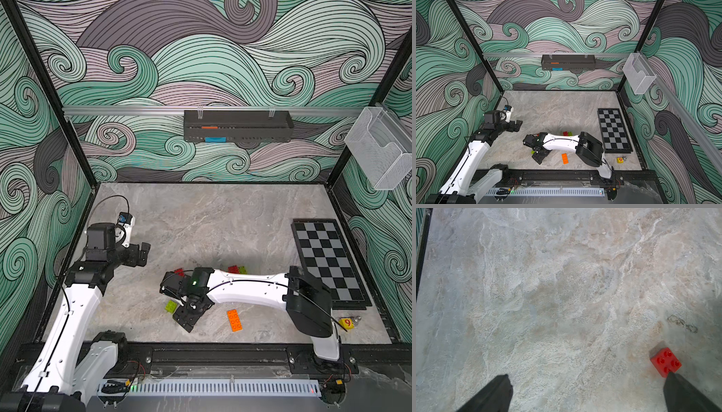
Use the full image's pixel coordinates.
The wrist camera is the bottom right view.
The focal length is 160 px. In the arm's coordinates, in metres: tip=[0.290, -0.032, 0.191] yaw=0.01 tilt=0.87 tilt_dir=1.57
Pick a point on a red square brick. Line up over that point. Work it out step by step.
Red square brick: at (665, 362)
Spot straight below the gripper: (586, 369)
Error right in the picture ~ 0.127 m
Error up in the picture ~ 0.009 m
Picture right, in the arm's axes = (cos(yaw), sin(yaw)) = (cos(0.01), sin(0.01)) = (1.000, 0.010)
Picture up, in the arm's axes = (-sin(yaw), cos(yaw)) = (-0.010, 1.000)
Move = error right * picture right + error up * picture up = 0.127 * (1.000, 0.010) + 0.009 * (-0.010, 1.000) = (0.127, 0.010) m
New position = tip + move = (0.290, -0.032) + (0.127, 0.010) = (0.417, -0.022) m
Length of the move = sqrt(0.127**2 + 0.010**2) = 0.127 m
Lined up before the move (within 0.02 m)? 0.127 >= 0.02, so no
